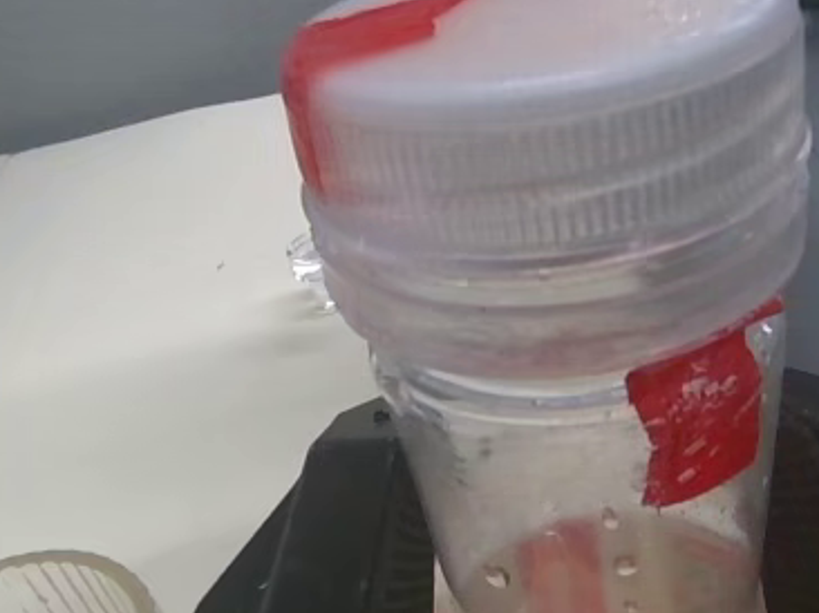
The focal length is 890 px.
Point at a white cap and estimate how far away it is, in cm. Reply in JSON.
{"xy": [556, 186], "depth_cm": 5.3}
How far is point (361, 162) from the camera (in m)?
0.056
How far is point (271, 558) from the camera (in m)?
0.065
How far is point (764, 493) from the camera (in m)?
0.073
